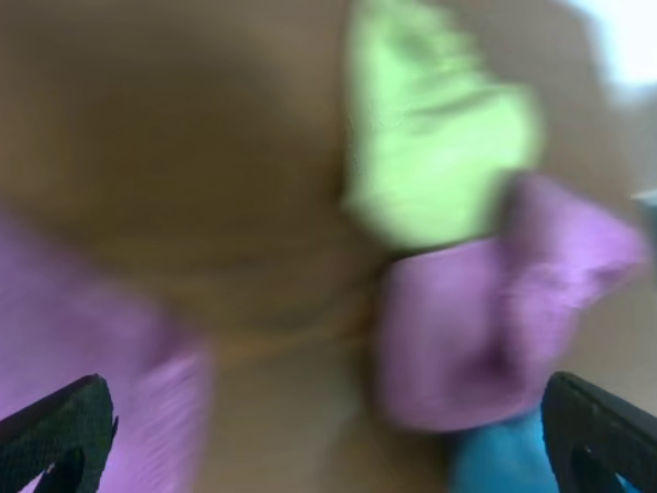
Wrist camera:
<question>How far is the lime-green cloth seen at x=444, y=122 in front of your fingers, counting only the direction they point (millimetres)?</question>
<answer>225 mm in the pointing direction.</answer>
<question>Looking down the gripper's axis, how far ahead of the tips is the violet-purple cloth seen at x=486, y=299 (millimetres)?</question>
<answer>That'd be 171 mm.</answer>
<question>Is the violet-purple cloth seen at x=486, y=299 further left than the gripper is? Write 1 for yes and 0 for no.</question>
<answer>0</answer>
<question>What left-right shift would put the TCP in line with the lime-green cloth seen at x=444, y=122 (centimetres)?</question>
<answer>It comes to 7.9 cm to the right.</answer>
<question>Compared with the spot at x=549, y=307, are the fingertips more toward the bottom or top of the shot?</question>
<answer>The fingertips are nearer the bottom of the shot than the spot at x=549, y=307.</answer>
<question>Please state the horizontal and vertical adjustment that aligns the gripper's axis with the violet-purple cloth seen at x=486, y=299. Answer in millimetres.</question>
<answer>The gripper should go 105 mm to the right and 78 mm down.</answer>
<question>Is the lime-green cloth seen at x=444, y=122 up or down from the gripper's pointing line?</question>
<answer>In gripper coordinates, pointing straight at the lime-green cloth seen at x=444, y=122 requires the gripper to move up.</answer>
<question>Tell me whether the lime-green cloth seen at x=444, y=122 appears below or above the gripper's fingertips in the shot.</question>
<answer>The lime-green cloth seen at x=444, y=122 appears above the gripper's fingertips in the shot.</answer>
